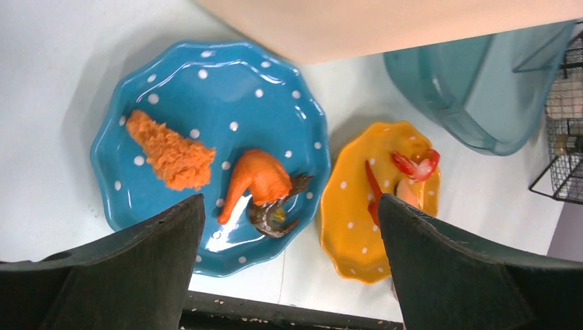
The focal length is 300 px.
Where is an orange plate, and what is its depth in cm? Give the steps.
Location: (350, 240)
Opposite edges: (343, 276), (392, 123)
Apparent size = √((392 - 343)² + (276 - 123)²) = 161 px
Physical size ≈ 18.2 cm
Distance from the camera = focal length × physical size / apparent size = 300 × 18.2 / 161 = 33.9 cm
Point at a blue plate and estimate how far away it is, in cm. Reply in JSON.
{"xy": [229, 96], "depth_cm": 25.4}
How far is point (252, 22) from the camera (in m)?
0.216
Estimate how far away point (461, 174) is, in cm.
46.0
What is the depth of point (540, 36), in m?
0.523
